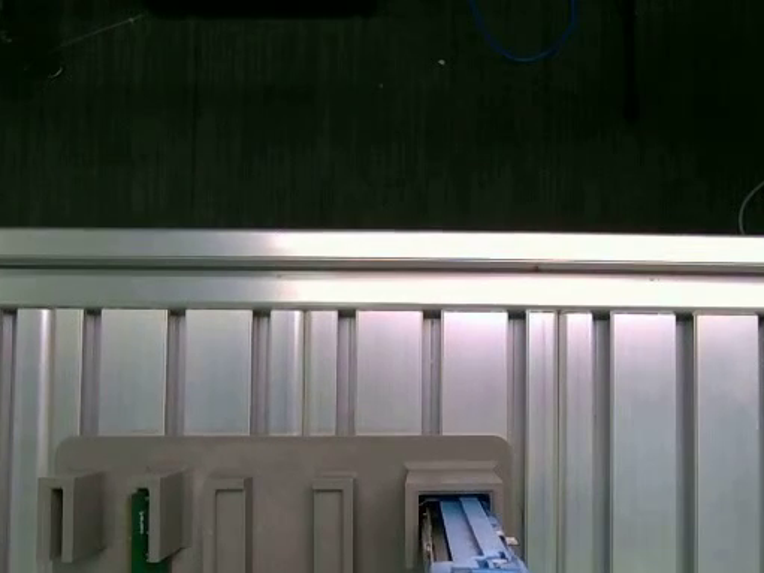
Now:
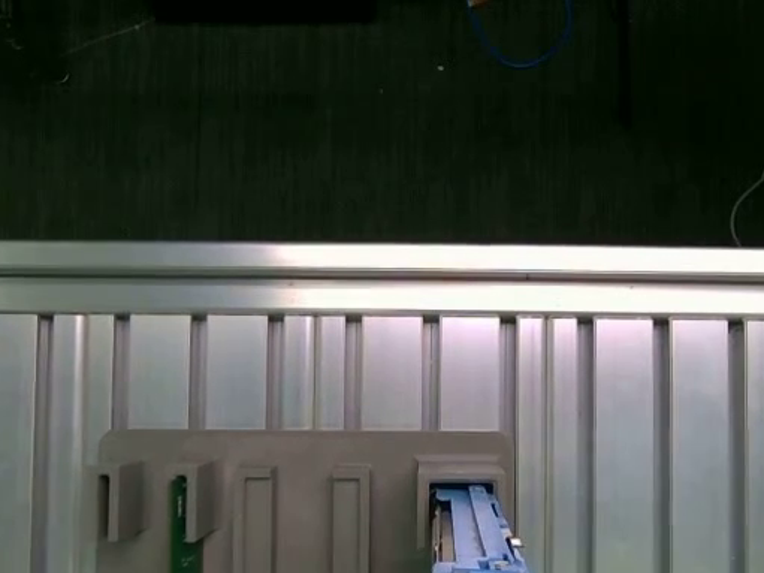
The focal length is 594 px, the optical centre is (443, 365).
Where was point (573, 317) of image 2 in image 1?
[588, 312]
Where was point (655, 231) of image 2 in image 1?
[661, 228]
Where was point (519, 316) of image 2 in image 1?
[529, 311]
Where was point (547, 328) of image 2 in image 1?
[560, 324]
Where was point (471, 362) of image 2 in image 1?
[476, 362]
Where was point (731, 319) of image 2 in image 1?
[762, 314]
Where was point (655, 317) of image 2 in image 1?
[678, 312]
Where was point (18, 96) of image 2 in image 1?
[10, 91]
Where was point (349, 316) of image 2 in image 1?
[341, 311]
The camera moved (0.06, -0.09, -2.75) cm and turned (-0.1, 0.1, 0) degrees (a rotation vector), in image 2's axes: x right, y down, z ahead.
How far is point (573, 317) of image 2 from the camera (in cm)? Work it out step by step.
Same point in image 1: (588, 312)
Lens distortion: small
With the camera's turn undone = (588, 312) rotated by (0.1, -0.1, 0) degrees = (587, 311)
Shift in x = 587 - 573 = 14 px
Pixels from centre = 587 - 443 = 144 px
Depth = (focal length * move right - pixels from centre * move ahead) / shift = (594 * 0.06 - 144 * (-2.75)) / 14 = (35.64 - (-396)) / 14 = 431.64 / 14 = 30.8 cm
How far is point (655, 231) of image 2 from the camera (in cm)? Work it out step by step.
Same point in image 1: (661, 228)
Lens distortion: small
With the camera's turn undone = (661, 228) rotated by (0.1, -0.1, 0) degrees = (660, 227)
Shift in x = 660 - 655 = 5 px, too small to triangulate
Depth: about 115.1 cm
